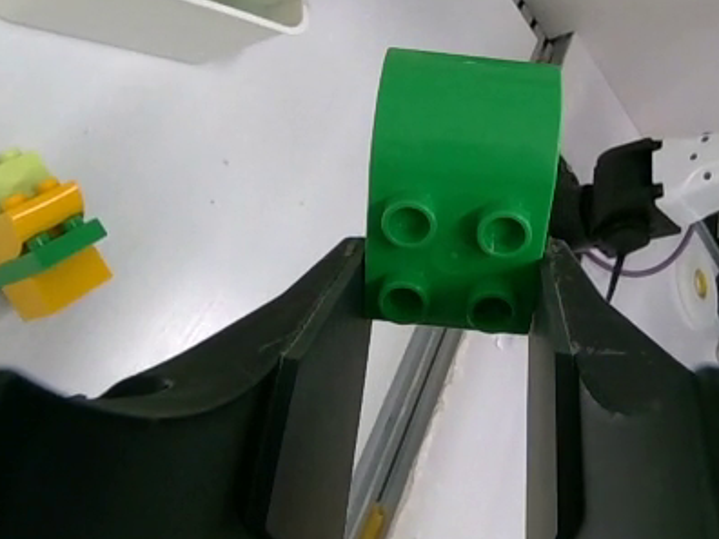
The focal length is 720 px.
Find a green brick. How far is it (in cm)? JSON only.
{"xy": [465, 155], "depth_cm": 12.0}
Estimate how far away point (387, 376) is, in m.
0.514
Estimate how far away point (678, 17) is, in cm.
81.8
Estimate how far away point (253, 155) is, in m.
0.465
